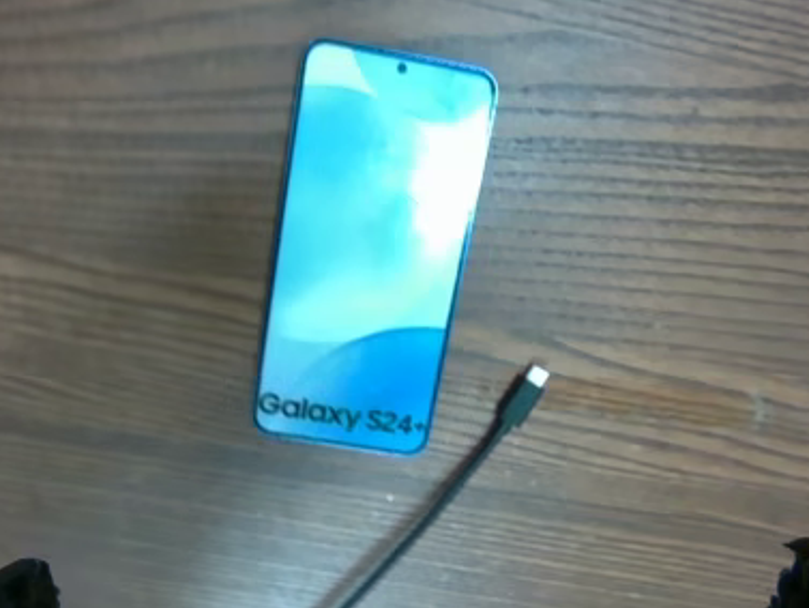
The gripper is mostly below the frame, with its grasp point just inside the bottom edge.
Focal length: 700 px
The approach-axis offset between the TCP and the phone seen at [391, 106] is 207mm.
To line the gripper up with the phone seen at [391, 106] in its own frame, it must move 39mm up.
